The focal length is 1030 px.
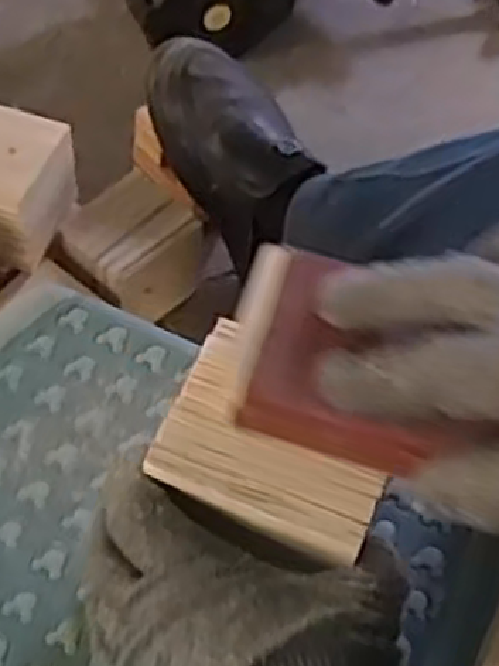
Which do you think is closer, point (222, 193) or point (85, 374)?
point (85, 374)

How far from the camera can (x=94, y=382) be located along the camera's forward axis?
530 mm

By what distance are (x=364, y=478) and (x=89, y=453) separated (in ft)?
0.528

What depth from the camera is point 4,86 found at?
3.566 feet

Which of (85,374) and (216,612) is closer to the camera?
(216,612)

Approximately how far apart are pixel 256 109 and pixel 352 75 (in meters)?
0.281

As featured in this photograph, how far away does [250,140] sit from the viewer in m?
0.887

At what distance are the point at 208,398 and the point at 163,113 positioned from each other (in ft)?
1.673

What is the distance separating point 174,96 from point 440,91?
1.235 ft

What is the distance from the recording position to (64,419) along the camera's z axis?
52.1cm

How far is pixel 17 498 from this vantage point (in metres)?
0.496

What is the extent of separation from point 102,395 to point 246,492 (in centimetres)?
14.7

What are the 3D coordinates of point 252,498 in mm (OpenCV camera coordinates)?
(1, 65, 403)

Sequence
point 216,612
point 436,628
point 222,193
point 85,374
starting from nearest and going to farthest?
1. point 216,612
2. point 436,628
3. point 85,374
4. point 222,193

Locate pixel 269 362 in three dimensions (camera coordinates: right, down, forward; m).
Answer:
(0.007, 0.012, 0.401)

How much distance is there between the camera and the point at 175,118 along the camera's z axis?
2.903 feet

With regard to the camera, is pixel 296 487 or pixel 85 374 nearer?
pixel 296 487

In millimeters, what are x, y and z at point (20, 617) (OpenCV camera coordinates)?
(-106, 132, 463)

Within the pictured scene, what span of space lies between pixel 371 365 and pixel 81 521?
19.0cm

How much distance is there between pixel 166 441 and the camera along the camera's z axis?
0.415 meters

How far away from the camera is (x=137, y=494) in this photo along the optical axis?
1.335ft

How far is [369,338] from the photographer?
39.5 cm

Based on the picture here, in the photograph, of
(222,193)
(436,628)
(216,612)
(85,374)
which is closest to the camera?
(216,612)
